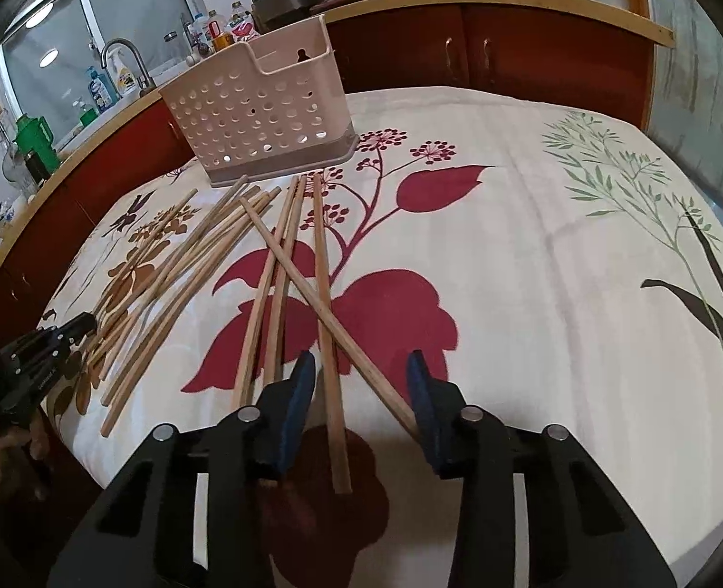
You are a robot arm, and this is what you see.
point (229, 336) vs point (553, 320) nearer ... point (553, 320)
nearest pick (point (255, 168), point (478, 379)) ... point (478, 379)
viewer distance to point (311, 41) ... 0.195 meters
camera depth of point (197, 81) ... 0.187 meters
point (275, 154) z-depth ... 0.257 meters
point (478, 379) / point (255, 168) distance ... 0.283 meters
